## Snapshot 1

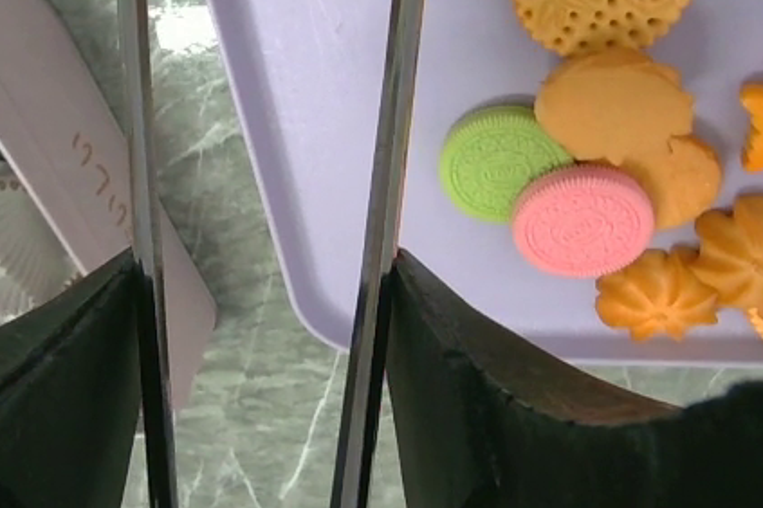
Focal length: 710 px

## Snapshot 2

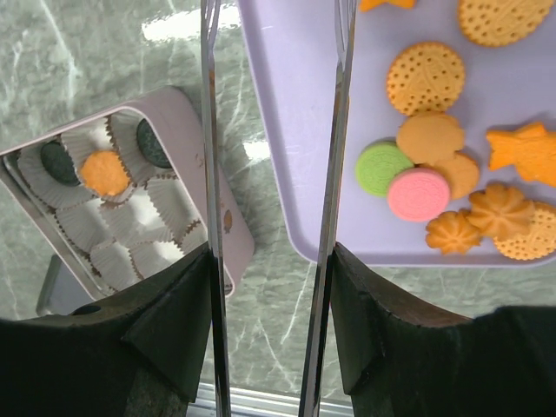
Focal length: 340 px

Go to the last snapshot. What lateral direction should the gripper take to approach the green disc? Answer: Right
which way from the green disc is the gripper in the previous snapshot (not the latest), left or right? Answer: Left
